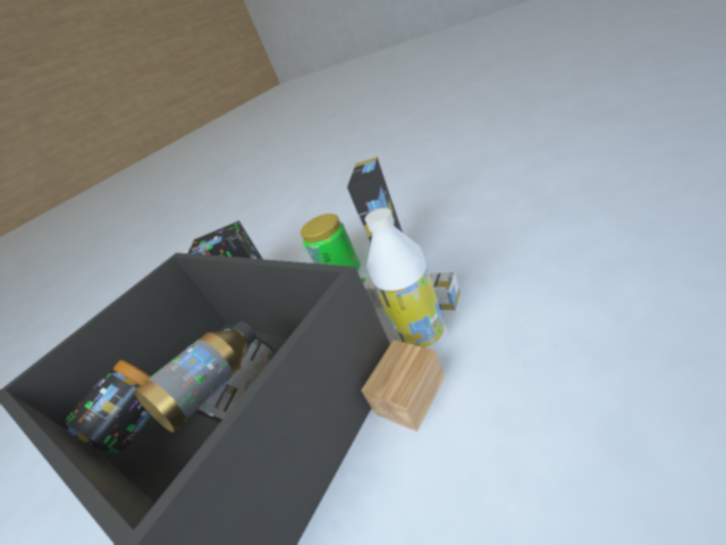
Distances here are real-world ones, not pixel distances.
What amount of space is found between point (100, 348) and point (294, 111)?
2.23m

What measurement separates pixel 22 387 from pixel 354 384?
446 mm

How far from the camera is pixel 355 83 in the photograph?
248.9 cm

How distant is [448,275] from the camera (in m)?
0.55

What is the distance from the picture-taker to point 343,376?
413 millimetres

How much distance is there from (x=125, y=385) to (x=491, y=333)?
1.570ft

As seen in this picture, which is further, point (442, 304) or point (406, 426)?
point (442, 304)

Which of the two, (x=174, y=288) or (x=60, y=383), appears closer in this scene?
(x=60, y=383)

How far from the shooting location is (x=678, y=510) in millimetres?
294

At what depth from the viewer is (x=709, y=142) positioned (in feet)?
2.13

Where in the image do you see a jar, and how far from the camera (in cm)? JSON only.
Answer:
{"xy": [110, 410], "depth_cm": 45.3}

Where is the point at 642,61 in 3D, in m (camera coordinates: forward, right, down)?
(1.044, 0.794, -0.598)

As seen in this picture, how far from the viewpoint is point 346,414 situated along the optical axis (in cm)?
42.3

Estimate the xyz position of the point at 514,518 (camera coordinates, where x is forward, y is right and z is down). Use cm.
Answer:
(32.7, 13.5, 21.8)

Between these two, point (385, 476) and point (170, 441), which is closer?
point (385, 476)

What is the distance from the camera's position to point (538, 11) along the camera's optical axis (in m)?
2.21

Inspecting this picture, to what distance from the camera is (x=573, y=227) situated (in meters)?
0.60

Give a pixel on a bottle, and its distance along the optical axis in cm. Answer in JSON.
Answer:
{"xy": [404, 284], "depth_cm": 43.0}

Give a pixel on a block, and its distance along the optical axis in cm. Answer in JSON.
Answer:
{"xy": [404, 384], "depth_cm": 41.4}

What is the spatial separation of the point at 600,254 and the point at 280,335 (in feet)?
1.68
